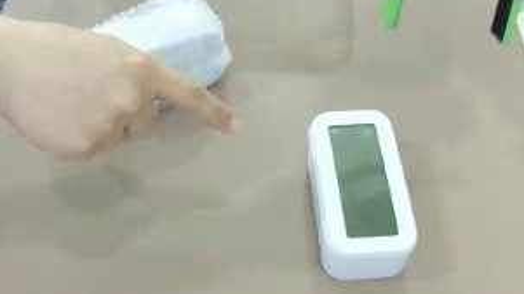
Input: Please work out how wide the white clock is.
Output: 7.5 centimetres
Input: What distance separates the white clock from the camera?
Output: 47.7 centimetres
